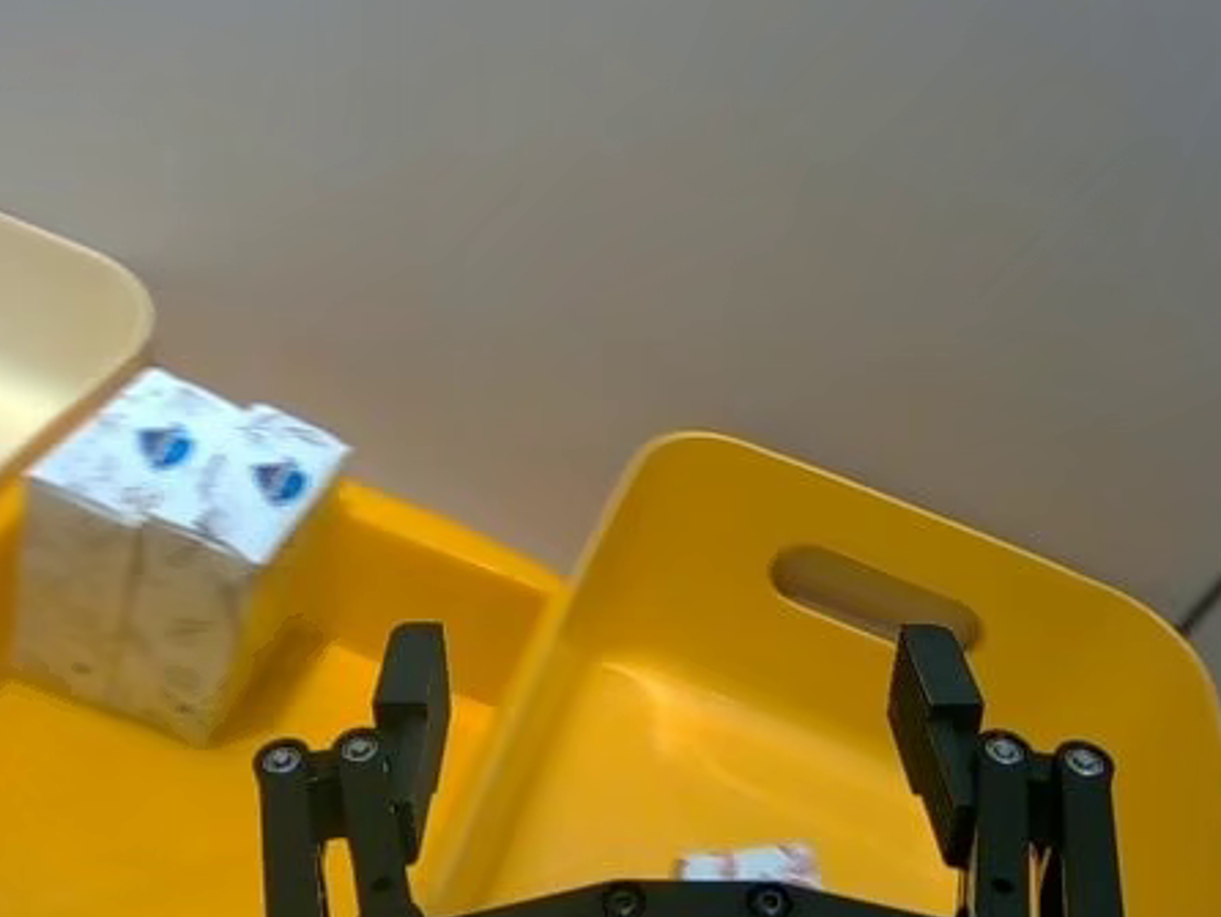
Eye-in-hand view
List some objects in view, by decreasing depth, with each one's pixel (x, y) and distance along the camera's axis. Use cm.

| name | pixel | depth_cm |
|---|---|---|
| white patterned box | [223, 562] | 30.0 |
| white patterned box | [88, 499] | 29.8 |

